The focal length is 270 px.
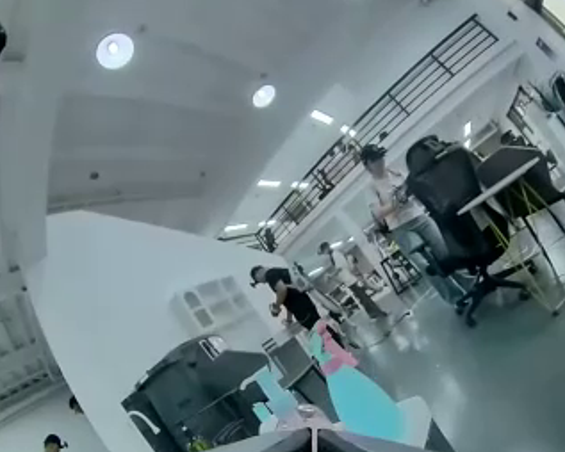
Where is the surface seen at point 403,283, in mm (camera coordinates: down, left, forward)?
(1029, -2299, 4722)

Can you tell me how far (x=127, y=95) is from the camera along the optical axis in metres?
4.744

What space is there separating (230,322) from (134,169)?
4479mm

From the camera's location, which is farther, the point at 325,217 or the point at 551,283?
the point at 325,217

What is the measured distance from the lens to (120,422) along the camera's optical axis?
1.537 m

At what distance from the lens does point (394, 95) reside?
5.591 m

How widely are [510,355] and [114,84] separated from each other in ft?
20.376

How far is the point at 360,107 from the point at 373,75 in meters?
0.786

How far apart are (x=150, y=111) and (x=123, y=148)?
0.943 m

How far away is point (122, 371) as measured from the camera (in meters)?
1.961

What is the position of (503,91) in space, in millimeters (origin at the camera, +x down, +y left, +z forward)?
(-3057, -4298, 4460)

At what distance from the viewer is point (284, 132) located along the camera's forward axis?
724.5 centimetres

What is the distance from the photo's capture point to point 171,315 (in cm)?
293.2

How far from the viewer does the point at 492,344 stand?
1033 mm

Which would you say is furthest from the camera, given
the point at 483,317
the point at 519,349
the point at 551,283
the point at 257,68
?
the point at 257,68

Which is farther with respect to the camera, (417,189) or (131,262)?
(131,262)

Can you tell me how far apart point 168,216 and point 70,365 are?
628.4cm

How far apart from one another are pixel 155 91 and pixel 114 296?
4.134 meters

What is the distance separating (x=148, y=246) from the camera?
3.593 meters

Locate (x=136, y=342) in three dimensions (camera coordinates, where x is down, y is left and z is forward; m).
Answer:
(1.059, 1.467, 2.341)

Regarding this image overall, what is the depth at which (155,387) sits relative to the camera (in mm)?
1612

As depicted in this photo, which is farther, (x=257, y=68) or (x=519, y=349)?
(x=257, y=68)

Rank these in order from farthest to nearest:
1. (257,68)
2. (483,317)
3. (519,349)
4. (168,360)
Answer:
(257,68) → (168,360) → (483,317) → (519,349)
